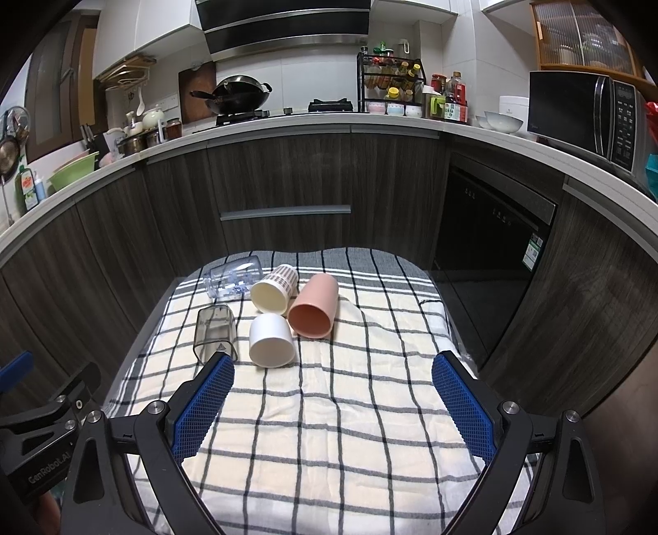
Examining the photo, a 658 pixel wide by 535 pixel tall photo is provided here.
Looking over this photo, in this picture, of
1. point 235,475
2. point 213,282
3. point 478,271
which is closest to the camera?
point 235,475

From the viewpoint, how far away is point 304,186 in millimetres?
980

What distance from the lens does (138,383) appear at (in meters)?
0.317

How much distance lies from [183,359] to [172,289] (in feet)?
3.491

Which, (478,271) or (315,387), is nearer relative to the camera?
(315,387)

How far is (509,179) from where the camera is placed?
0.510 m

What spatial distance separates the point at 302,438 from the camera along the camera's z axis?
27.5cm

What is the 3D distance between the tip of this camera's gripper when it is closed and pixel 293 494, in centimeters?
22.7

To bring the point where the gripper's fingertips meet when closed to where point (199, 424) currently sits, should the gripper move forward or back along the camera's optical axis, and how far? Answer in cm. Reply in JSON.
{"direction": "back", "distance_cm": 5.6}

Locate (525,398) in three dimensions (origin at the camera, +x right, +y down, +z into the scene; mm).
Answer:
(486, 292, 452)

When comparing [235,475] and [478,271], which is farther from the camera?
[478,271]

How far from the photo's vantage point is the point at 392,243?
44.77 inches

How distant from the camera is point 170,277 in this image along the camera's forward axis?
118.9 centimetres

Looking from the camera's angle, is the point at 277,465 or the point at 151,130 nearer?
the point at 277,465

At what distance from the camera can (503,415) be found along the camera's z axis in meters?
0.061

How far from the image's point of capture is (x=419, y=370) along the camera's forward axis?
1.159ft

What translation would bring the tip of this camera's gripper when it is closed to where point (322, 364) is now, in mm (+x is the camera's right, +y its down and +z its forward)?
(-18, 88, 246)

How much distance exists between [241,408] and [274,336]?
0.385 feet

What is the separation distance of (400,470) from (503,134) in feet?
2.413

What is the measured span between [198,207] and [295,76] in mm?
941

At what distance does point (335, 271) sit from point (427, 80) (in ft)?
4.132

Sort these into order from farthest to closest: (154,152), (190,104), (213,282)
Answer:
(190,104) → (154,152) → (213,282)

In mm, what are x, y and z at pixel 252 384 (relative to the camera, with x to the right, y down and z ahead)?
(-120, 150, 343)

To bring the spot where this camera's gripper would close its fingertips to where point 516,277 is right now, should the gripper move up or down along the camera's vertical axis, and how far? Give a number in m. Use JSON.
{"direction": "up", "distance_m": 0.051}

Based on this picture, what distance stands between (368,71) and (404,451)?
58.06 inches

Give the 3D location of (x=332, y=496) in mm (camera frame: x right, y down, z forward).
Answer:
(-1, 243, 213)

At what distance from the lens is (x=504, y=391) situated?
1.811 ft
